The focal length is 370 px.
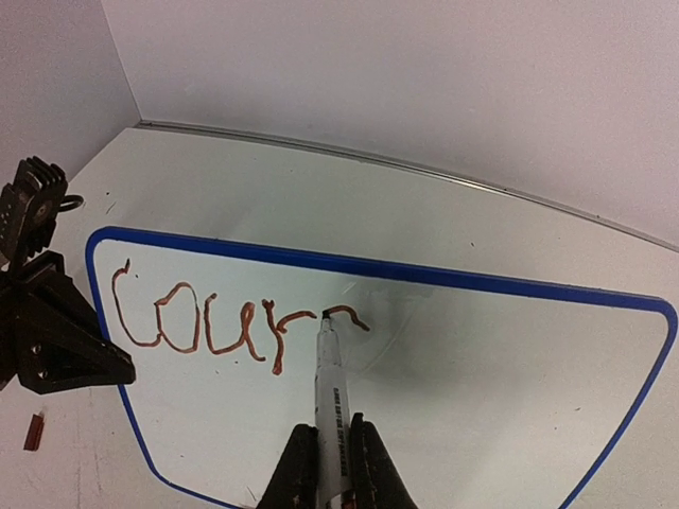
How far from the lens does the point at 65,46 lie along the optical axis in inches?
17.05

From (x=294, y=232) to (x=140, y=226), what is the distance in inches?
8.40

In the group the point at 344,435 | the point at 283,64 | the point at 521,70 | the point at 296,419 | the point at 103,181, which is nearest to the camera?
the point at 344,435

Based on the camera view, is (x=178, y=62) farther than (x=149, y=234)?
Yes

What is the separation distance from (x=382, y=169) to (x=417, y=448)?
0.389m

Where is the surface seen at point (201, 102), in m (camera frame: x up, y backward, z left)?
(0.269, -0.577, 0.229)

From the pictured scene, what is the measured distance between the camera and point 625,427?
0.137m

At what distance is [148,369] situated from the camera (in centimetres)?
18.3

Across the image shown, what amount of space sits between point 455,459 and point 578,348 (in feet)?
0.284

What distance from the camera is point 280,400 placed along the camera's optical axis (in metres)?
0.170

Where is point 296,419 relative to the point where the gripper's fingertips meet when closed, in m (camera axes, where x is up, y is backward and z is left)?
(-0.032, -0.079, 0.020)

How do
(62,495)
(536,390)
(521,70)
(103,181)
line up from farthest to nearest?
(103,181) > (521,70) > (62,495) > (536,390)

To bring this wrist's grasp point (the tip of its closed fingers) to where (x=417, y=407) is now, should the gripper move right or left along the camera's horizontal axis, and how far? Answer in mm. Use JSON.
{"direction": "right", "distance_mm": 37}

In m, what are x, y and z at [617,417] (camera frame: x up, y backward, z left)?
(-0.084, -0.137, -0.150)

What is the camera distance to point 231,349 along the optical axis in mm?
164

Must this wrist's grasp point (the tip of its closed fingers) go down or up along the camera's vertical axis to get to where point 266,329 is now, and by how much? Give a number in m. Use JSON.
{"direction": "up", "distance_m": 0.019}

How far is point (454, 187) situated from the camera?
18.17 inches

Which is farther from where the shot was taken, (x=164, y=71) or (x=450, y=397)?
(x=164, y=71)

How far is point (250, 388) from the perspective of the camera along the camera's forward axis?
0.562 ft

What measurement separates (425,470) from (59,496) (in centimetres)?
33.8

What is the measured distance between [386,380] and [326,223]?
0.959 ft

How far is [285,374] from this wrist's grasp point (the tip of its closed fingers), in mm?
73

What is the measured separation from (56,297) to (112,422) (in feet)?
0.574

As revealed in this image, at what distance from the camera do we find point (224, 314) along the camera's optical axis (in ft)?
0.516

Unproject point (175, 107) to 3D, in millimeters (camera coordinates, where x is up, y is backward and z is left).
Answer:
(278, -607, 293)

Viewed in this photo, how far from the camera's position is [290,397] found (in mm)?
168

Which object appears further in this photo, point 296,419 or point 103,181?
point 103,181
